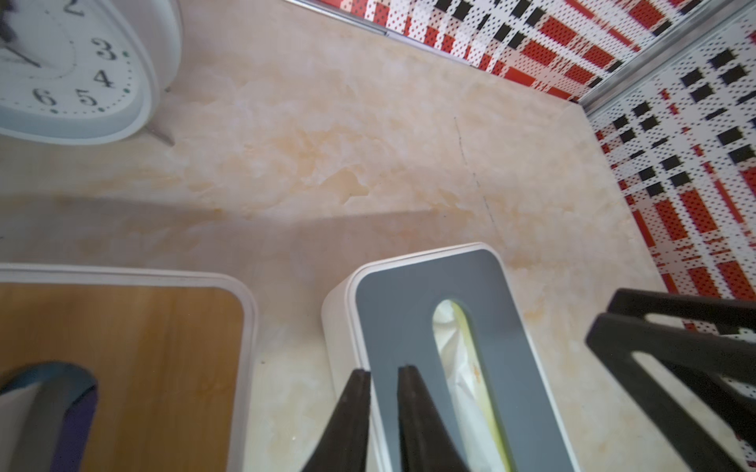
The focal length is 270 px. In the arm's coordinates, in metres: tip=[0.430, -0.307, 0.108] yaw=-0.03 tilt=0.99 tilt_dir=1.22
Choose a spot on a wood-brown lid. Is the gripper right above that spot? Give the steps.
Wood-brown lid: pixel (164, 347)
Where the gripper would land: (319, 376)
Gap right in the image ≈ -0.074 m
Gap up in the image ≈ 0.012 m
Image right, in the arm's axes = (cos(yaw), sin(yaw)) = (cos(-0.03), sin(-0.03)) = (1.000, -0.030)
Image up, in the arm's axes = (-sin(yaw), cos(yaw)) = (0.030, 1.000)
Move = gap right * image right + gap up * image up = -0.074 * (1.000, -0.030) + 0.012 * (0.030, 1.000) = (-0.074, 0.014) m
Goal = tip + move = (0.430, -0.307) + (-0.074, 0.014) = (0.356, -0.293) m
Length of the move = sqrt((-0.074)^2 + 0.014^2) = 0.075 m
Lined up (within 0.02 m)? 0.075 >= 0.02, so no
